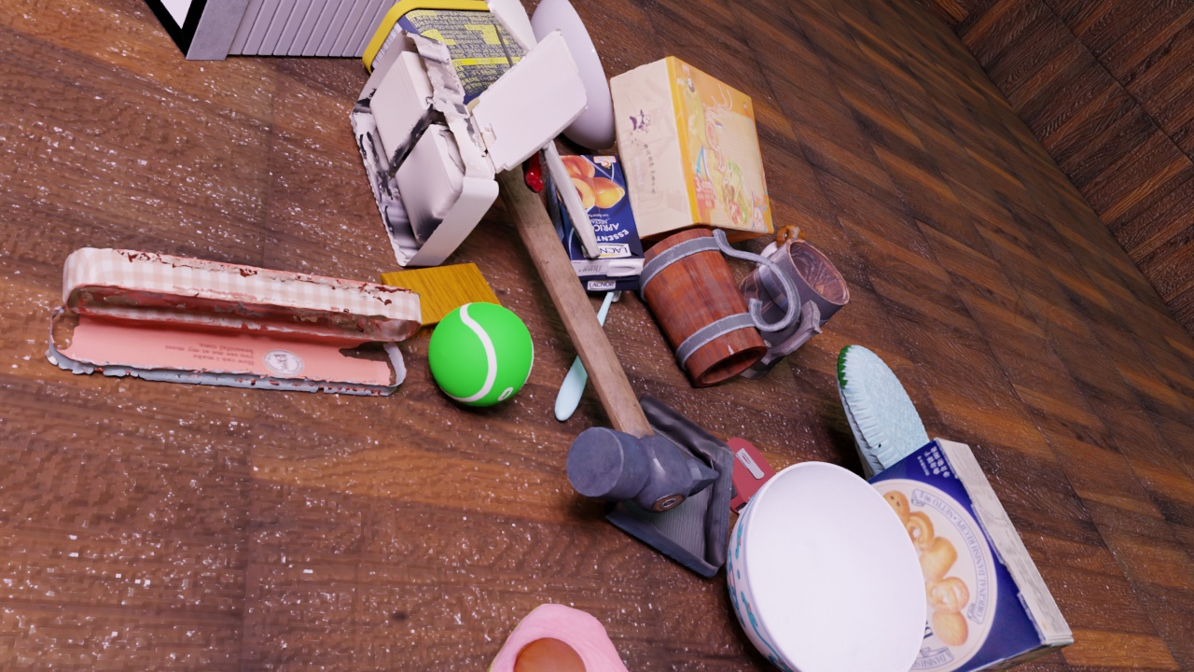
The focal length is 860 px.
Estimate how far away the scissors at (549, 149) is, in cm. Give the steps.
Edge pixels: (518, 36), (589, 258)
True size across the view ≈ 17.4 cm
Apparent size = √((589 - 518)² + (258 - 36)²) = 233 px
Depth = focal length · true size / apparent size = 860 · 17.4 / 233 = 64.2 cm
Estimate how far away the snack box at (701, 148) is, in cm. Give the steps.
Edge pixels: (672, 56), (703, 225)
True size across the view ≈ 16.1 cm
Apparent size = √((703 - 672)² + (225 - 56)²) = 172 px
Depth = focal length · true size / apparent size = 860 · 16.1 / 172 = 80.5 cm
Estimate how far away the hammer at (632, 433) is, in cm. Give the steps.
Edge pixels: (501, 172), (701, 489)
True size across the view ≈ 26.3 cm
Apparent size = √((701 - 501)² + (489 - 172)²) = 375 px
Depth = focal length · true size / apparent size = 860 · 26.3 / 375 = 60.3 cm
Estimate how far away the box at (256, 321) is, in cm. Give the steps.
Edge pixels: (63, 292), (420, 326)
True size across the view ≈ 19.1 cm
Apparent size = √((420 - 63)² + (326 - 292)²) = 359 px
Depth = focal length · true size / apparent size = 860 · 19.1 / 359 = 45.8 cm
